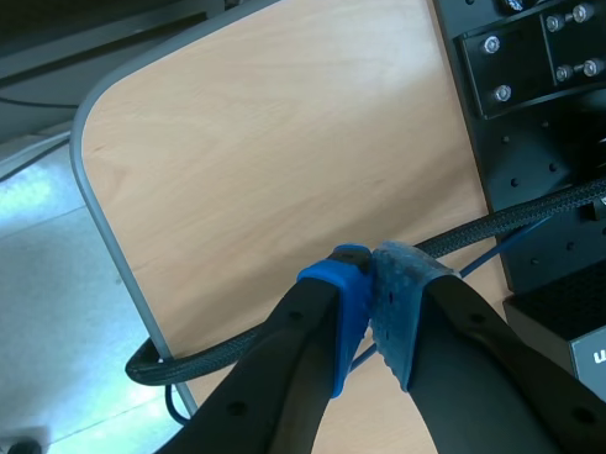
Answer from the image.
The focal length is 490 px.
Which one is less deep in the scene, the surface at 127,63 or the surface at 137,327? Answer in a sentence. Comparing the surface at 127,63 and the surface at 137,327, the smaller distance from the camera belongs to the surface at 127,63.
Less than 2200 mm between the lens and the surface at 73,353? yes
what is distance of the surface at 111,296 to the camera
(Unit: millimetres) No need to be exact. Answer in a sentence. Along the camera's viewing axis, the surface at 111,296 is 983 mm out.
